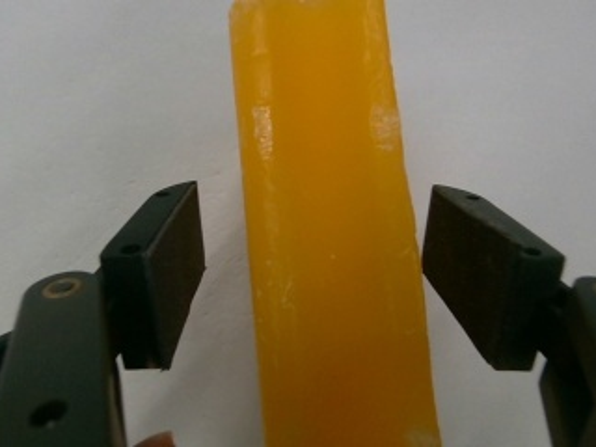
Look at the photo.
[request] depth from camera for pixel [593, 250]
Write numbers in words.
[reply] Fourteen centimetres.
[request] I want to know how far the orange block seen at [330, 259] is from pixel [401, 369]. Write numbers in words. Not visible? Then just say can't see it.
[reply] Two centimetres.
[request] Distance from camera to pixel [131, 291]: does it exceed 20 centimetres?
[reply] No.
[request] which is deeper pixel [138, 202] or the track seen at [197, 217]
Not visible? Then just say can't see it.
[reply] can't see it
